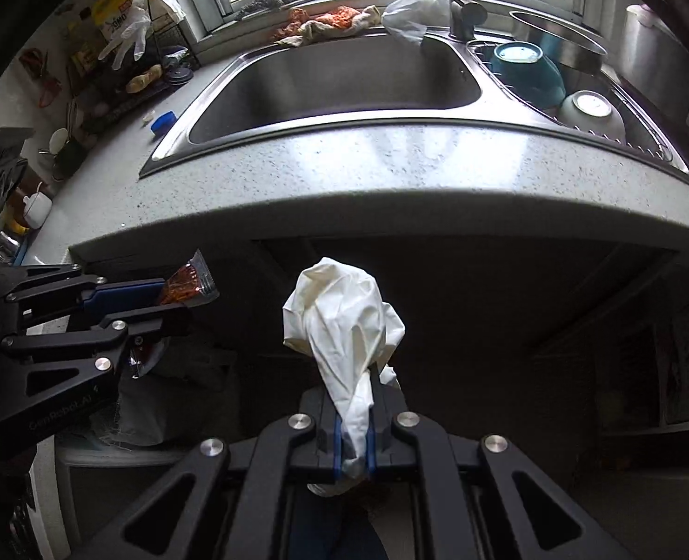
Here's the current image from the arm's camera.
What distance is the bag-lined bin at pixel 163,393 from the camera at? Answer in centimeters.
55.9 cm.
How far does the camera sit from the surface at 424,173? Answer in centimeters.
18.4 cm.
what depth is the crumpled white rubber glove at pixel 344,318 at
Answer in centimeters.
9.2 cm.
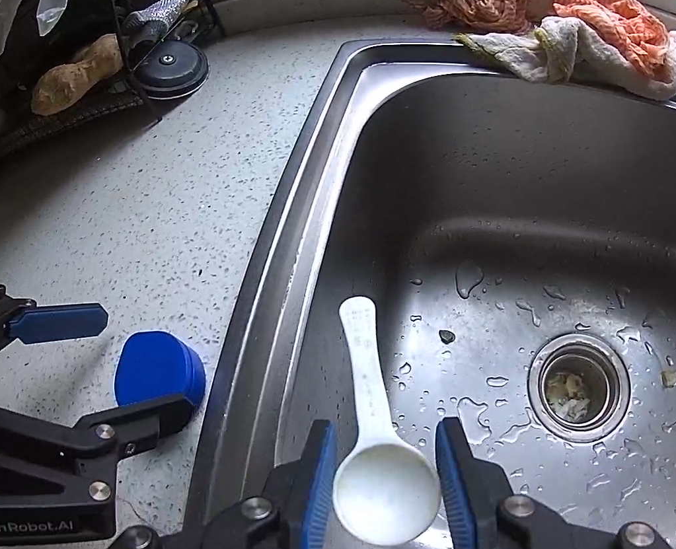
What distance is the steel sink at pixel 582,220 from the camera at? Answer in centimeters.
34.6 cm.
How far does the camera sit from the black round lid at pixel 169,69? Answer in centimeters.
29.7 cm.
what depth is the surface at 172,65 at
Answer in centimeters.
30.0 cm.
